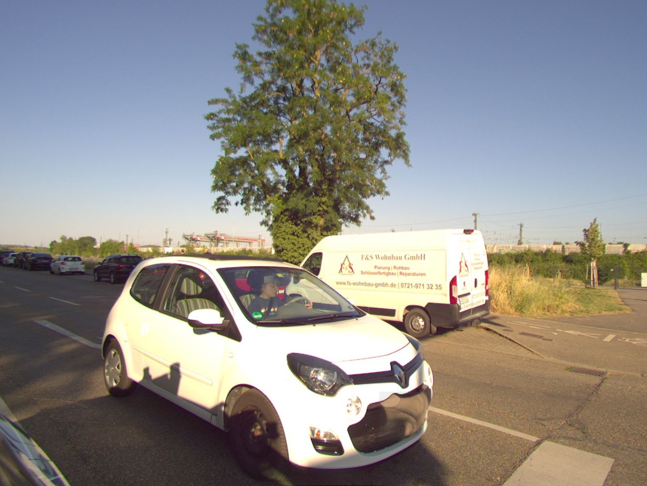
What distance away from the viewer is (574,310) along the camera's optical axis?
1397cm

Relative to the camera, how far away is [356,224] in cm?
2586

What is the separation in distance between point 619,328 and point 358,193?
1335 cm

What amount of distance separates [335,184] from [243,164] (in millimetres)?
5041

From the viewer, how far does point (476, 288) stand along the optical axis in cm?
933

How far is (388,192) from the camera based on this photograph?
22.2 meters

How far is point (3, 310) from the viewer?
10680 mm

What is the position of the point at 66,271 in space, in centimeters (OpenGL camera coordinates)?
(-1901, -200, -3088)

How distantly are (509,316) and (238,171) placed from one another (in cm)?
1566

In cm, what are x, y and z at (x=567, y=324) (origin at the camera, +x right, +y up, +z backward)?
(669, -217, -1078)

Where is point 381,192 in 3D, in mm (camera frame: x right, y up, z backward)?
(3122, 2627, -21634)

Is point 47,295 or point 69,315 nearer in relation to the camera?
point 69,315

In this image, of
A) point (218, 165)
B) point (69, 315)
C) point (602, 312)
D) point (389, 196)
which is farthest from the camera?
point (389, 196)

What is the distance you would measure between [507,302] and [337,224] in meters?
10.6

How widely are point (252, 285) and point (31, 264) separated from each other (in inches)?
1620

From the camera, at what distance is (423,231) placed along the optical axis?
9.16 m

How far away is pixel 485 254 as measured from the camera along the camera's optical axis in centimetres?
985

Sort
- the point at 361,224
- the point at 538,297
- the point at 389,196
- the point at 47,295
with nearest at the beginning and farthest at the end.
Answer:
the point at 538,297 < the point at 47,295 < the point at 389,196 < the point at 361,224

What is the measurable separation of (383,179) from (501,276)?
1265cm

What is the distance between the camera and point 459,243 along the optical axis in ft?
28.9

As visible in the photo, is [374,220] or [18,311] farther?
[374,220]

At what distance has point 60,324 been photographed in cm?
880
